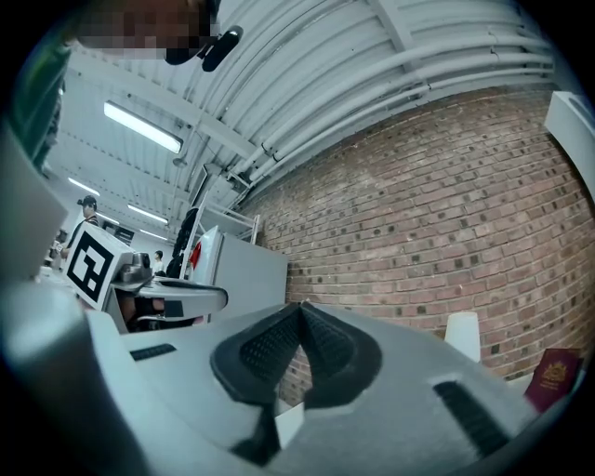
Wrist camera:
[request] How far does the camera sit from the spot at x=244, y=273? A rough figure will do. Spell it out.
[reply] Seventy-two centimetres
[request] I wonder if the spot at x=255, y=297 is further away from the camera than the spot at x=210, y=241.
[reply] Yes
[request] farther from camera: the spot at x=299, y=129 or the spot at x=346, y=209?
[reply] The spot at x=299, y=129
